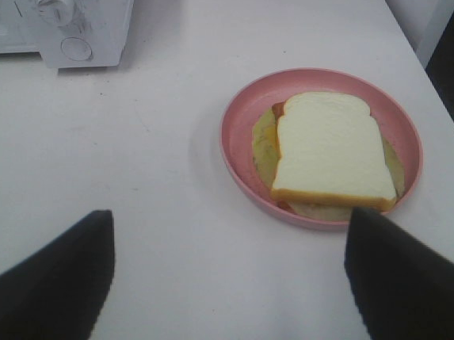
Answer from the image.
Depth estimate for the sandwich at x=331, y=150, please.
around 37.8 cm

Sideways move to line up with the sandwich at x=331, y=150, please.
10.2 cm to the right

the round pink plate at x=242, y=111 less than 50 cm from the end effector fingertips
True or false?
true

